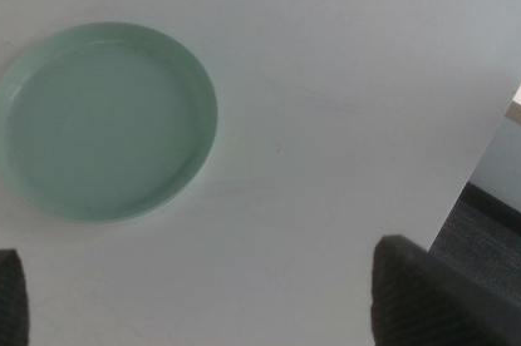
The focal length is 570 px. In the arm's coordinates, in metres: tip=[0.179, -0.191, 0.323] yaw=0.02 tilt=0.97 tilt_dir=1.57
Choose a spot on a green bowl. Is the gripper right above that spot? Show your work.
Green bowl: at (102, 118)
Going straight down, the gripper lands: below the image
Error right in the image ≈ -0.071 m
Error up in the image ≈ 0.253 m
Image right, in the arm's axes = (cos(yaw), sin(yaw)) = (cos(0.02), sin(0.02)) = (1.000, 0.020)
Image up, in the arm's axes = (-sin(yaw), cos(yaw)) = (-0.020, 1.000)
Move = error right × image right + error up × image up = -0.071 × (1.000, 0.020) + 0.253 × (-0.020, 1.000) = (-0.076, 0.252) m
New position = tip + move = (0.179, -0.191) + (-0.076, 0.252) = (0.103, 0.061) m
Length of the move = √((-0.076)² + 0.252²) = 0.263 m
Lined up (within 0.02 m)? 0.263 ≥ 0.02, so no
